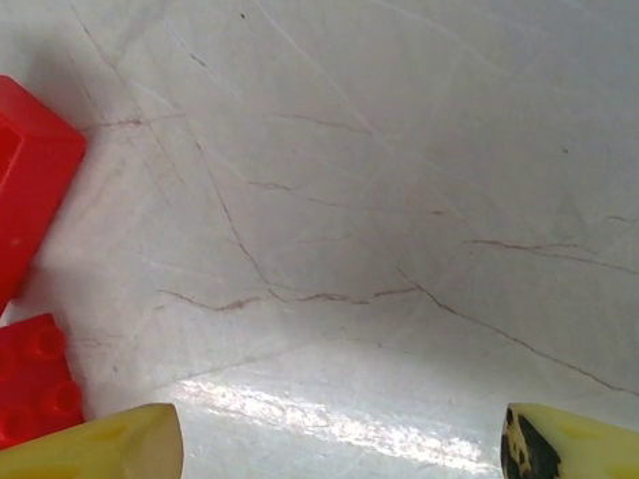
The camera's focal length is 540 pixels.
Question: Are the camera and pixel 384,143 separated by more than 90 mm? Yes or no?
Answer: yes

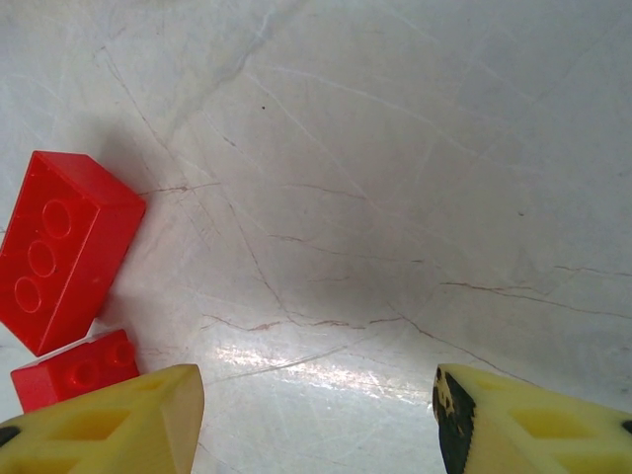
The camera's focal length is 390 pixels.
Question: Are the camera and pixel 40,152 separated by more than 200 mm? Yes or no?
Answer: no

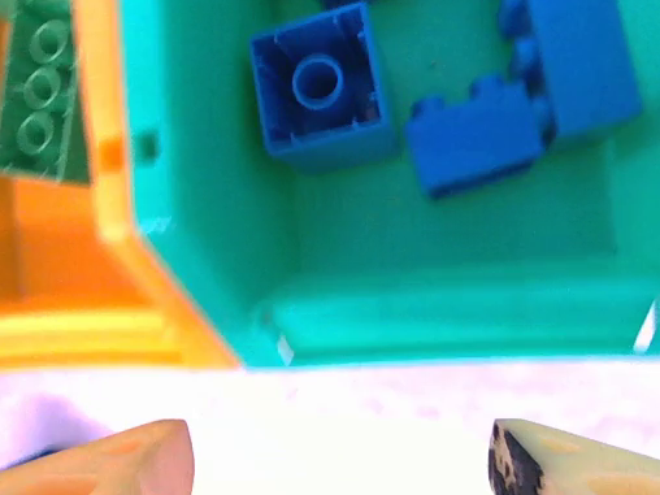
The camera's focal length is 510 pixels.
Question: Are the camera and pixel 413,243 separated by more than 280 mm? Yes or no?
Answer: no

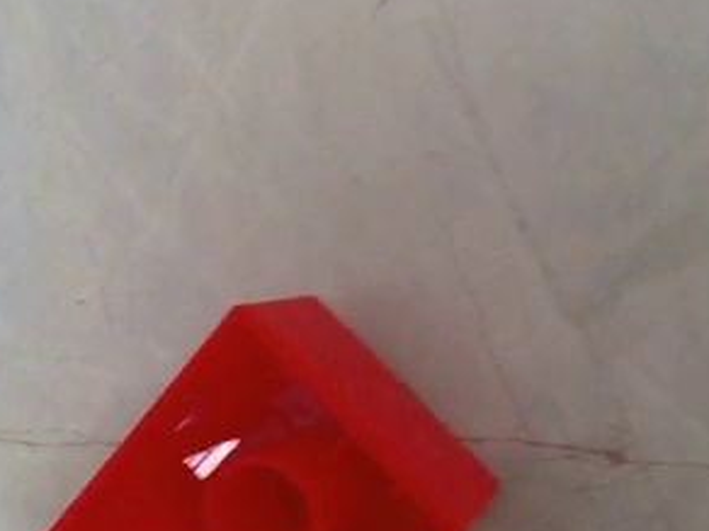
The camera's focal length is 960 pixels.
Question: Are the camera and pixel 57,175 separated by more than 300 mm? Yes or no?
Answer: no

